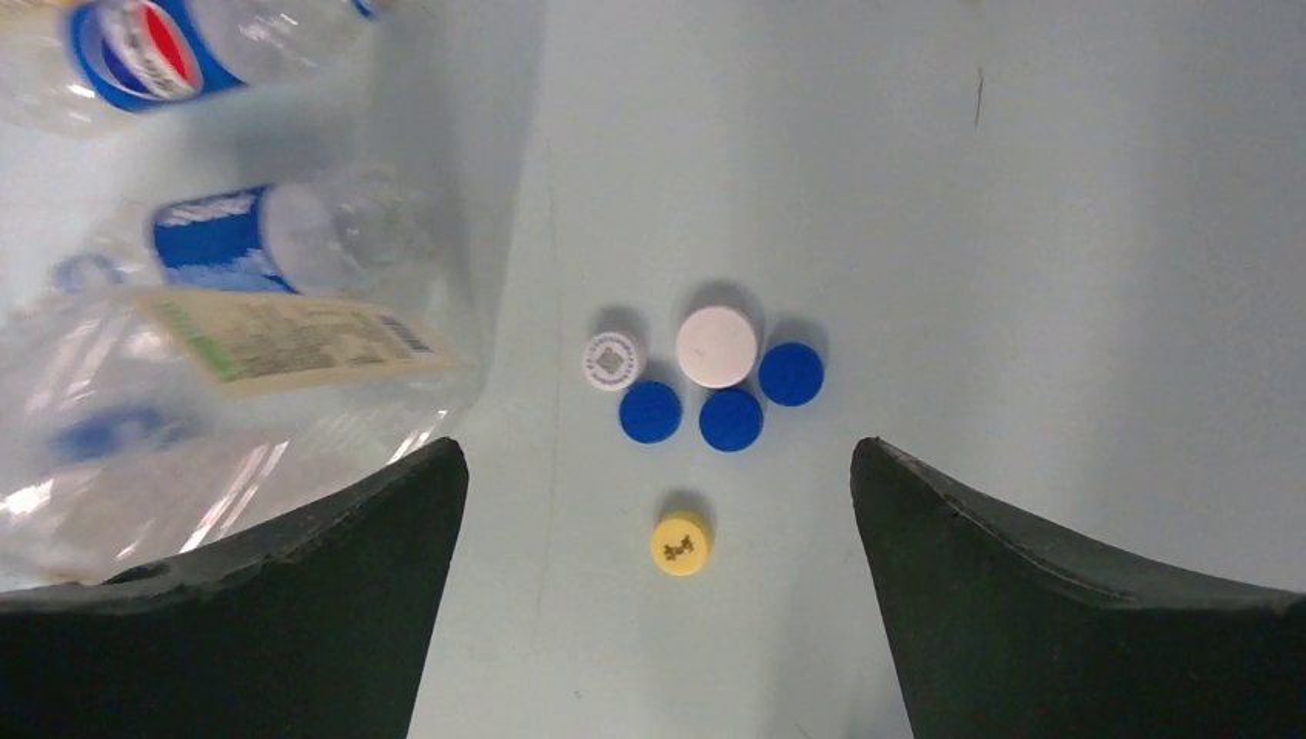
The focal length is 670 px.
Suppose the fingers open to 3 inches. Is the yellow cap at (683, 535) too wide to slip between them? Yes or no? -> No
Assuming the yellow cap at (683, 535) stays put, should the small white cap at (718, 334) be carried down or up in the picture to reach it? -> Down
With an aperture of 0.6 inches, is the gripper wide enough for the small white cap at (718, 334)? Yes or no? -> No
